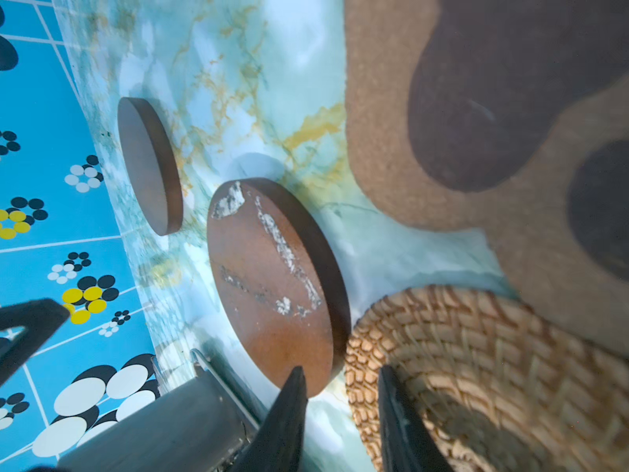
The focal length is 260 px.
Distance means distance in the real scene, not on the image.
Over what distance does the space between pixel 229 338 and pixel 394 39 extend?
22.9cm

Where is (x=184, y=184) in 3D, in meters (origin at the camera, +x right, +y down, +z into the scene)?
(-0.098, -0.037, 0.212)

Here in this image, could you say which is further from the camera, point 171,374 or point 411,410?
point 171,374

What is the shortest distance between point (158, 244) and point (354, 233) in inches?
11.80

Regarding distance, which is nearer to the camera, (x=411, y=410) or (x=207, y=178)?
(x=411, y=410)

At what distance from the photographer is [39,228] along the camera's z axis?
51.4 cm

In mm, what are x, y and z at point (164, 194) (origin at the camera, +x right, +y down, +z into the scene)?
(-114, -30, 215)

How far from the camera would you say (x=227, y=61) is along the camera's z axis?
4.94 inches

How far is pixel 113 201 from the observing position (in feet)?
1.570

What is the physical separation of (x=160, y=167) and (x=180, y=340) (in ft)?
0.863

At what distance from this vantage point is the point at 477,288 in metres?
0.067

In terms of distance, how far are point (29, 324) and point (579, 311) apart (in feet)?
0.713

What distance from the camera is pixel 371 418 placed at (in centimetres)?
10.6

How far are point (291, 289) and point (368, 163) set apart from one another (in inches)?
2.46

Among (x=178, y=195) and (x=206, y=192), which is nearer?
(x=206, y=192)

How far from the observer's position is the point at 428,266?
0.248 feet

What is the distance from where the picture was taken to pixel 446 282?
0.239ft

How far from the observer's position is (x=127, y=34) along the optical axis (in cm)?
21.2

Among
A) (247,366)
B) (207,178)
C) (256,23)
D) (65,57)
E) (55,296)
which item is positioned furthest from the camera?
(55,296)

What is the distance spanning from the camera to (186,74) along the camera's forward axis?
15.9cm

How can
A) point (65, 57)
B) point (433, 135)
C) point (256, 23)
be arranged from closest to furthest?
point (433, 135) → point (256, 23) → point (65, 57)

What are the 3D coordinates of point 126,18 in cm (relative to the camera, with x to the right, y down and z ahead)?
(-13.6, -14.9, 20.5)

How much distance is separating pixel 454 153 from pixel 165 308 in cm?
43.6
